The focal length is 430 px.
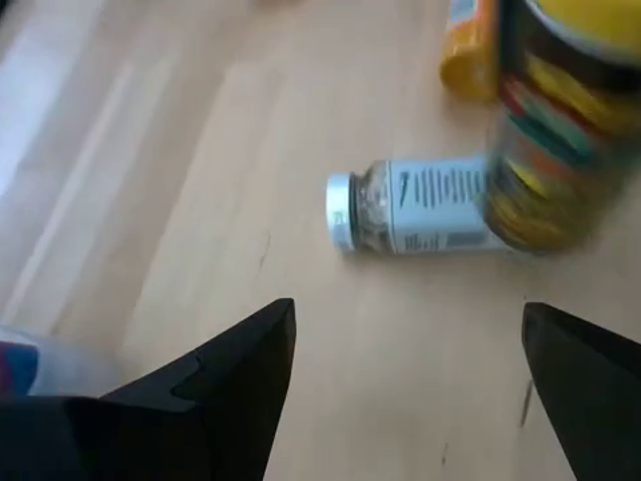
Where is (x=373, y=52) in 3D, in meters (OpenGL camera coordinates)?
(0.040, 0.139, -0.320)

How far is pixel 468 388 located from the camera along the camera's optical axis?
0.226m

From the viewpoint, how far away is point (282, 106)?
320mm

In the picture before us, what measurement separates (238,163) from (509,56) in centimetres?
23.0

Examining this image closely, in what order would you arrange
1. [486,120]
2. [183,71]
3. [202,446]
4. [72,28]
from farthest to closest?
[72,28]
[183,71]
[486,120]
[202,446]

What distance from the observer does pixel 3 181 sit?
0.354 metres

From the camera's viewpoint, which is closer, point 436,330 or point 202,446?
point 202,446

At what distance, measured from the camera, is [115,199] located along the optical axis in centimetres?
32.4

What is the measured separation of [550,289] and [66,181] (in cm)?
34.5

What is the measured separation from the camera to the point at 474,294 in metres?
0.242

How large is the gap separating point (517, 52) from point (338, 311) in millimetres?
182

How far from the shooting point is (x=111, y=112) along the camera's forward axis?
35.5 cm

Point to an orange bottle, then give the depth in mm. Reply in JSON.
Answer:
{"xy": [469, 52], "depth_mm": 251}

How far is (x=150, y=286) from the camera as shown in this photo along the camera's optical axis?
0.961ft

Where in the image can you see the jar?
(594, 134)

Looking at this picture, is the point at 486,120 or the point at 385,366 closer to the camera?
the point at 385,366

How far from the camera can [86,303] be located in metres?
0.299

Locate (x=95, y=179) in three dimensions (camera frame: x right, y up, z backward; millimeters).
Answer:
(-165, 45, -335)

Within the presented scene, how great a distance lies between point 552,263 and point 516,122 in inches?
5.87

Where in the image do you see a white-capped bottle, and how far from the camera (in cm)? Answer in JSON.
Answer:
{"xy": [409, 206], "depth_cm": 22.1}
